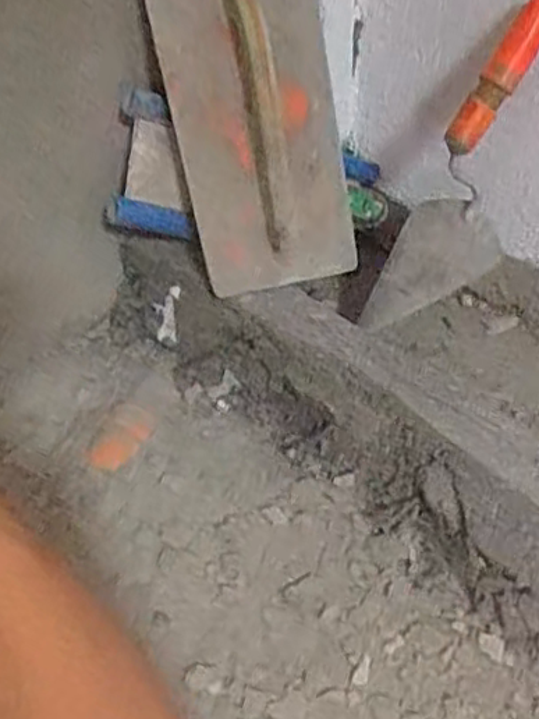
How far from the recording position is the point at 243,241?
73.6 centimetres

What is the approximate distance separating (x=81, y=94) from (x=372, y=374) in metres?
0.35

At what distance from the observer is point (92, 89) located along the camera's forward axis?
716 mm

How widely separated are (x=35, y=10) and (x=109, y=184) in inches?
6.07

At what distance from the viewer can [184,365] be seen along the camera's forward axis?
0.78 metres

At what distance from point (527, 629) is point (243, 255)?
0.39m

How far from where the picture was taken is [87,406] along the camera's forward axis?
2.476 feet

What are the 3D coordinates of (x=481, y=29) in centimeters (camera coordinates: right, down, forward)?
(20.0, -31.2, 77.7)

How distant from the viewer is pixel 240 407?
2.455 feet

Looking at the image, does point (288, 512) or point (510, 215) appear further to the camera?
point (510, 215)

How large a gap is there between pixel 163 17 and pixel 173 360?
0.30 metres

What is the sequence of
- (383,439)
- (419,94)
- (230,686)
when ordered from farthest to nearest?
1. (419,94)
2. (383,439)
3. (230,686)

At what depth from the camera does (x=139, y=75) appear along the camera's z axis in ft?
2.35

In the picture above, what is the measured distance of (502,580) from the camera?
1.839ft

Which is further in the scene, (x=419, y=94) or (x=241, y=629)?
(x=419, y=94)

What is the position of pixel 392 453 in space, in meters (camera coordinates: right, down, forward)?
(0.096, 0.074, 0.640)

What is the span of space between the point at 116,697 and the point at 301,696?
0.24 m

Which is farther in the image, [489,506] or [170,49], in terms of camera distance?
[170,49]

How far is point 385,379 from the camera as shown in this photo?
0.66 m

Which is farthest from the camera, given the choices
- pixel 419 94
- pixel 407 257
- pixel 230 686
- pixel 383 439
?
pixel 419 94

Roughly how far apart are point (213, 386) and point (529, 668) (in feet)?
1.19

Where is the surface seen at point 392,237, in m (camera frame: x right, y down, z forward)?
(0.133, -0.132, 0.887)

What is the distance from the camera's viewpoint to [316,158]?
2.493ft
